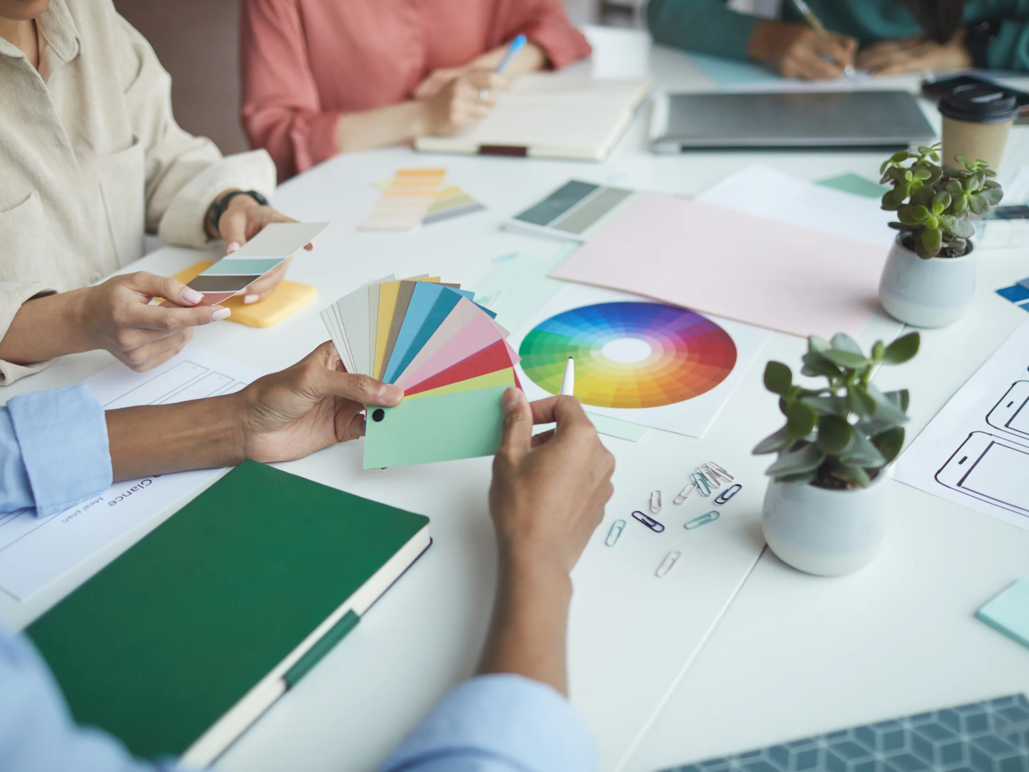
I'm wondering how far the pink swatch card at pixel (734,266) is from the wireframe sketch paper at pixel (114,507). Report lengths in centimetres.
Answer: Around 53.4 cm, point to point.
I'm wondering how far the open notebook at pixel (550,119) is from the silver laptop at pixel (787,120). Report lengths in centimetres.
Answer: Around 26.3 cm, point to point.
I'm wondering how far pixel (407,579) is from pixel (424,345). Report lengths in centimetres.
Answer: Around 16.2 cm, point to point.
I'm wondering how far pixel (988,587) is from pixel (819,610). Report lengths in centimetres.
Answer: Around 9.9 cm, point to point.
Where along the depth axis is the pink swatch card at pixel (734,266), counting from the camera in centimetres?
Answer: Close to 86.9 cm.
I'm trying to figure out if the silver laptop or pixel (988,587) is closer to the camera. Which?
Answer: Pixel (988,587) is closer.
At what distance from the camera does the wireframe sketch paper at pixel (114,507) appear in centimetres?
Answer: Close to 67.1 cm.
